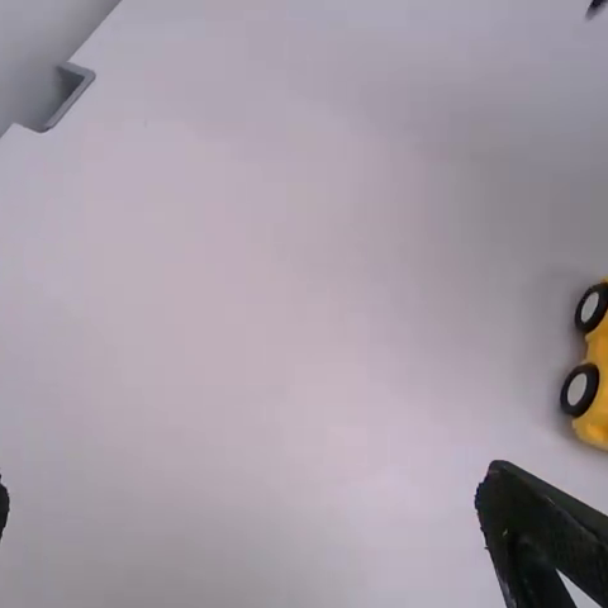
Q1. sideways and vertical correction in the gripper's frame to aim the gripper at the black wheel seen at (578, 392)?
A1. Move 17.2 centimetres to the right and 7.4 centimetres down.

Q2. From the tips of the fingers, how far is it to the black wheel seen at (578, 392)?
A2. 23.0 centimetres from the fingertips.

